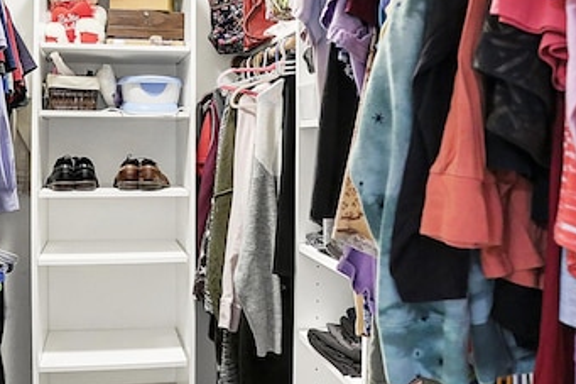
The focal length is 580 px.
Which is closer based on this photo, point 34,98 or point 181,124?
point 34,98

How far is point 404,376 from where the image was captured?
2.63ft

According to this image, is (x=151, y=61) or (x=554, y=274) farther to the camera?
(x=151, y=61)

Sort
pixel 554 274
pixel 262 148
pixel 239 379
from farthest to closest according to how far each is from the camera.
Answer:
pixel 239 379 > pixel 262 148 > pixel 554 274

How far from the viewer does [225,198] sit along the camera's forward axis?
6.77ft

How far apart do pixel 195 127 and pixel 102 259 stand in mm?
598

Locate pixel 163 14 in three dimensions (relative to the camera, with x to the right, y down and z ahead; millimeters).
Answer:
(-471, -672, 2106)

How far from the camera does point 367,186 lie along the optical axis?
794 mm

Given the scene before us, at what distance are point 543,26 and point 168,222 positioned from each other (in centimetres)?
210

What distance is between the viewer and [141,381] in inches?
102

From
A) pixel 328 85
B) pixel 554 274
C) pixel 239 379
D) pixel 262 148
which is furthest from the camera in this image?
pixel 239 379

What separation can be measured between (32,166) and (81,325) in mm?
836

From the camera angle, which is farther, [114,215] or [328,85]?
[114,215]

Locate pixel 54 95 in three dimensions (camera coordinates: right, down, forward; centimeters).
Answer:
(-86, -35, 202)

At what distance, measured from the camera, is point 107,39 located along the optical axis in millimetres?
2088

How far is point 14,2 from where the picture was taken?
2.23m

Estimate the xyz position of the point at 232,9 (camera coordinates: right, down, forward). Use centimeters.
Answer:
(-22, -73, 228)

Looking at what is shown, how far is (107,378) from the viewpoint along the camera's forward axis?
253 cm

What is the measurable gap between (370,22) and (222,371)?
155 centimetres

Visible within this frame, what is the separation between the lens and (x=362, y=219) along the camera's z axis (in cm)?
97

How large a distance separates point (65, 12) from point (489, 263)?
71.7 inches

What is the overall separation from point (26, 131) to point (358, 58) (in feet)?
5.62

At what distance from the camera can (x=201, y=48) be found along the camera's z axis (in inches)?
97.6
